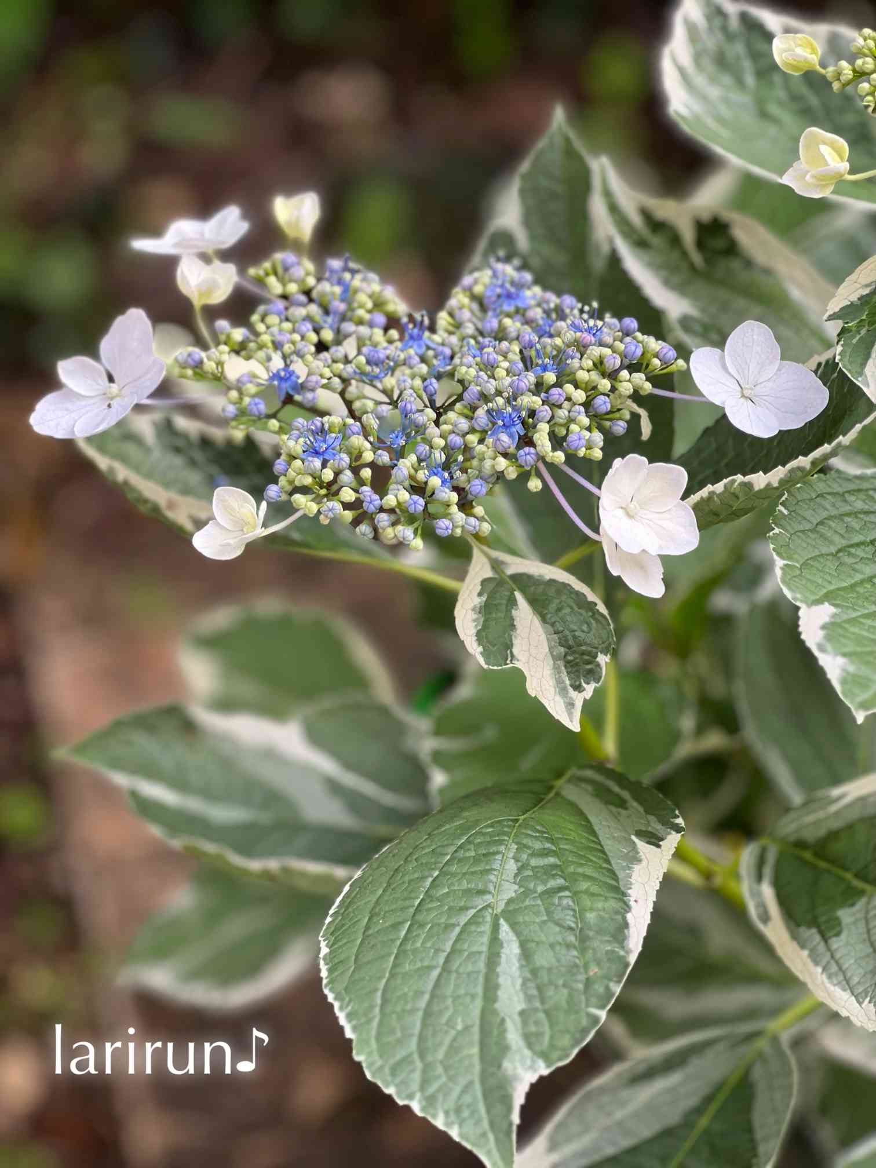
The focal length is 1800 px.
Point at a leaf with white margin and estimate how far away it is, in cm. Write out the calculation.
Pixel: (267, 783)
Edge pixels: (64, 755), (429, 804)
Size in the image = √((429 − 64)² + (804 − 755)²) = 368 px
Physical size ≈ 8.7 cm
Depth = focal length × physical size / size in the image = 1800 × 8.7 / 368 = 42.6 cm
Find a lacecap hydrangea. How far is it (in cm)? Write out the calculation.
Pixel: (420, 391)
Edge pixels: (179, 374), (683, 367)
Size in the image = √((683 − 179)² + (374 − 367)²) = 504 px
Physical size ≈ 8.8 cm
Depth = focal length × physical size / size in the image = 1800 × 8.8 / 504 = 31.4 cm
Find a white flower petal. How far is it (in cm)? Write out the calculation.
Pixel: (77, 413)
Edge pixels: (30, 418), (134, 403)
Size in the image = √((134 − 30)² + (418 − 403)²) = 105 px
Physical size ≈ 1.9 cm
Depth = focal length × physical size / size in the image = 1800 × 1.9 / 105 = 32.6 cm
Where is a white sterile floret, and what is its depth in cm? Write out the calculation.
Pixel: (758, 382)
Edge pixels: (696, 349), (817, 415)
Size in the image = √((817 − 696)² + (415 − 349)²) = 138 px
Physical size ≈ 2.3 cm
Depth = focal length × physical size / size in the image = 1800 × 2.3 / 138 = 30.0 cm
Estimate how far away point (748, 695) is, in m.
0.433
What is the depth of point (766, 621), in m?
0.435
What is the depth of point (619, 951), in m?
0.297
